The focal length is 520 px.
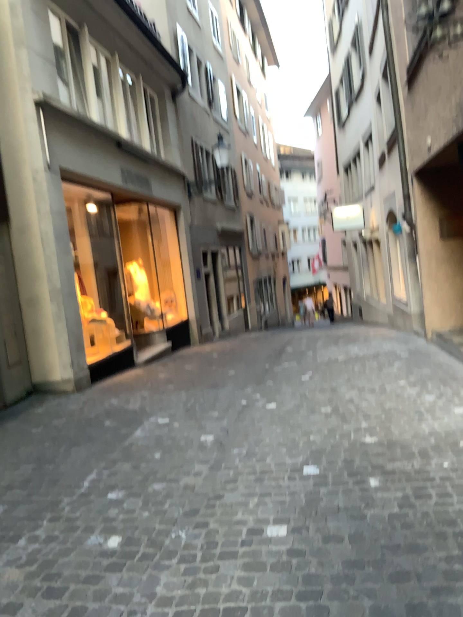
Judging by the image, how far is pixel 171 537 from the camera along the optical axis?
2.62 m

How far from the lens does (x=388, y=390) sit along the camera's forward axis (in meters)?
4.79

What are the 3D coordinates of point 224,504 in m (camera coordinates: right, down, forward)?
(-0.03, 1.14, 2.91)

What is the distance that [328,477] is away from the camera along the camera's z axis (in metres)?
3.07

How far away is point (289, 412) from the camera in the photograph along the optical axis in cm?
457

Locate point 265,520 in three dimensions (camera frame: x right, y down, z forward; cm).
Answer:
(18, 113, 266)

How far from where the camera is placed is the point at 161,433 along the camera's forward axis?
169 inches

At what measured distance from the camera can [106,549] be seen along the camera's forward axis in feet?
8.43

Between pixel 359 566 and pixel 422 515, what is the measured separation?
0.50 m

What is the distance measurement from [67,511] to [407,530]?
1.87 metres

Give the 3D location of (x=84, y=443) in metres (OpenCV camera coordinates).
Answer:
(-1.18, 1.14, 4.16)

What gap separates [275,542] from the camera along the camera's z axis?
2.44m

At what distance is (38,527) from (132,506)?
51 cm

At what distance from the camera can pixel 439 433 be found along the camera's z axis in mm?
3551

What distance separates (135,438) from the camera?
4.20m
